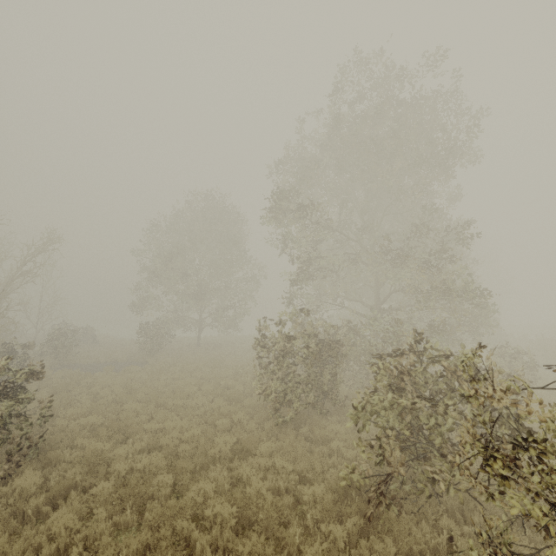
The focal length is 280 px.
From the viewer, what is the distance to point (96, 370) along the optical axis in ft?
64.6

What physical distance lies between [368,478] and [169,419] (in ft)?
24.5

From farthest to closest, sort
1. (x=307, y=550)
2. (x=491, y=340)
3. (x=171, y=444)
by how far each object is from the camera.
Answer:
1. (x=491, y=340)
2. (x=171, y=444)
3. (x=307, y=550)

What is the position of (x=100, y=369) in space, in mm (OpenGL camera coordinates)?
(-12751, -6578, -19953)

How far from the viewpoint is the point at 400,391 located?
6375mm

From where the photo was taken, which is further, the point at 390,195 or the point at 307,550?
the point at 390,195

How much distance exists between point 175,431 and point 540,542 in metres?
9.03

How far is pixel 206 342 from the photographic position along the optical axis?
29.4 m

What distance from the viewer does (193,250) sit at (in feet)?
81.0

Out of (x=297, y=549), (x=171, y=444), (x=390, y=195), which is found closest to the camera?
(x=297, y=549)

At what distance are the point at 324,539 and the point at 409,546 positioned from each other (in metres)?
1.52

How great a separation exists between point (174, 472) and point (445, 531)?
6.16 m

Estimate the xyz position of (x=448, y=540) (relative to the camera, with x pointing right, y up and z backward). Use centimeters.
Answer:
(317, -488, -516)

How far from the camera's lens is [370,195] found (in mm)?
19297

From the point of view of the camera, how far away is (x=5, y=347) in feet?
49.4

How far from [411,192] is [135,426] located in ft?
52.6

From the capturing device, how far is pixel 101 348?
27406mm

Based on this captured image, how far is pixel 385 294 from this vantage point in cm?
2291

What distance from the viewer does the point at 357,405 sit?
583cm

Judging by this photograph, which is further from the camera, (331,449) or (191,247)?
(191,247)

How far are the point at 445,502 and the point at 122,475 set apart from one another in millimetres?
7623
